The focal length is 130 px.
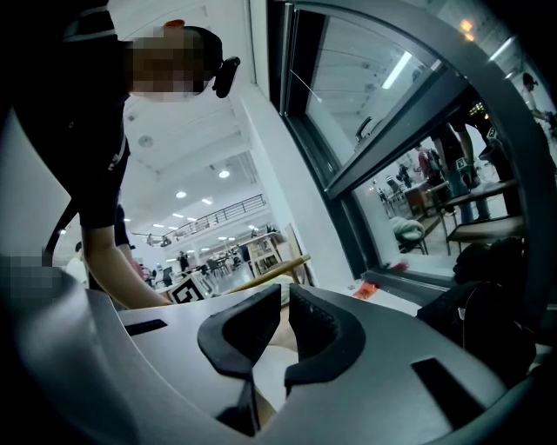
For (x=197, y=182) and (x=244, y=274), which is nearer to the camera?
(x=197, y=182)

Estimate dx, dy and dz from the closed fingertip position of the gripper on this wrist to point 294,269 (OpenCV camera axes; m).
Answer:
(0.050, 0.128, 0.365)

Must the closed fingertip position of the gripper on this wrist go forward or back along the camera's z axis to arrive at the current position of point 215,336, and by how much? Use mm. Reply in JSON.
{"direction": "back", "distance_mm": 62}

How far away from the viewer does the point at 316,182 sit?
2.968 feet

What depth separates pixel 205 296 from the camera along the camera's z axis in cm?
20.6

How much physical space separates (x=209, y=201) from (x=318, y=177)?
384.9 cm

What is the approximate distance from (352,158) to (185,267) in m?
5.32

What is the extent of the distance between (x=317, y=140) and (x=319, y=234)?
716mm

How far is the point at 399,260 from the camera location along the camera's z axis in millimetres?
778

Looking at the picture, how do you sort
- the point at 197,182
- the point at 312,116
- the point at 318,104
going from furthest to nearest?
1. the point at 197,182
2. the point at 312,116
3. the point at 318,104

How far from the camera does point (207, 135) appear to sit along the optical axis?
1.85 meters

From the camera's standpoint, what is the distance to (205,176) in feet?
11.79

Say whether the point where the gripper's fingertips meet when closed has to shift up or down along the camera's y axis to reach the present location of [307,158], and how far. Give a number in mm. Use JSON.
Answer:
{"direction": "up", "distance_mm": 522}

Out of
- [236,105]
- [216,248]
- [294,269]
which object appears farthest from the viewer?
[216,248]

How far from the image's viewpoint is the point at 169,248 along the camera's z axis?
375.1cm

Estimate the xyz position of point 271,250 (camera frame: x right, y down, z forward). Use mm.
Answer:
(-198, 494, 2165)

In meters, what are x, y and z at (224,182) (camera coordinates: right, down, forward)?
(-1.771, -1.204, 3.740)

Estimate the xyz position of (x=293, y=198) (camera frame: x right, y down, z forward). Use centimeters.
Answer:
(7.5, -15.8, 89.8)

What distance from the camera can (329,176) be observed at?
2.845ft

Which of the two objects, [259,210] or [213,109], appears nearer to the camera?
[213,109]

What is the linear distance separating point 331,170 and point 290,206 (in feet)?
1.28

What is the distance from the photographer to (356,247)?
0.85m

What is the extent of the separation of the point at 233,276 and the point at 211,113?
4514mm

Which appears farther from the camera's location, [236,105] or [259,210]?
[259,210]

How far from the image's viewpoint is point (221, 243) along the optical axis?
159.17 inches

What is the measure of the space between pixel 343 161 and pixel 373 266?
2.670 feet

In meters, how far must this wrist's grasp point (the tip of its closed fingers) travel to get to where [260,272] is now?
2.30
